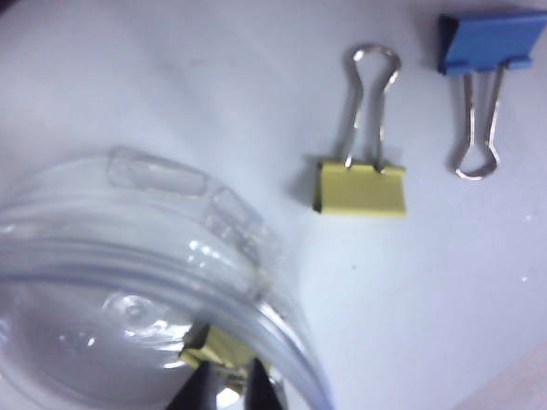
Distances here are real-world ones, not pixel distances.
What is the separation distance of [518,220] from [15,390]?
173 millimetres

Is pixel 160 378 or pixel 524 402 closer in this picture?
pixel 160 378

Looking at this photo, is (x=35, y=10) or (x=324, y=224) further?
(x=324, y=224)

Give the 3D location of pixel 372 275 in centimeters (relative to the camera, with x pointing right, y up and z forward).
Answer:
(3.3, -2.4, 14.2)

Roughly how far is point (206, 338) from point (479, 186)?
100mm

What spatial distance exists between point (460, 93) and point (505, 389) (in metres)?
0.193

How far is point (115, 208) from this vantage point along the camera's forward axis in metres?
0.124

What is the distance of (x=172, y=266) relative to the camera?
0.131 metres

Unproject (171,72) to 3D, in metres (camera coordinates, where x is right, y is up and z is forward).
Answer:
(-0.027, 0.036, 0.114)

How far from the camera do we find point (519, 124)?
5.14 inches

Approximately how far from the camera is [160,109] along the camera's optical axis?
4.60 inches

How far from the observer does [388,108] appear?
4.89 inches

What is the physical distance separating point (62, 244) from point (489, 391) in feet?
0.767

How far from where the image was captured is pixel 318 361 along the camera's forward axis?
15.0 centimetres

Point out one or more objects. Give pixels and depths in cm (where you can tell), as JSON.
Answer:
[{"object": "round transparent plastic box", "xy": [109, 296]}, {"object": "clips", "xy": [361, 188], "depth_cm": 12.4}]

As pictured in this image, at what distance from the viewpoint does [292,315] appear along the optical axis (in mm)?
142

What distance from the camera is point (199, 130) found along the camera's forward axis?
12.0 cm

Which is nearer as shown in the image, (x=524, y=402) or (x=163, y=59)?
(x=163, y=59)
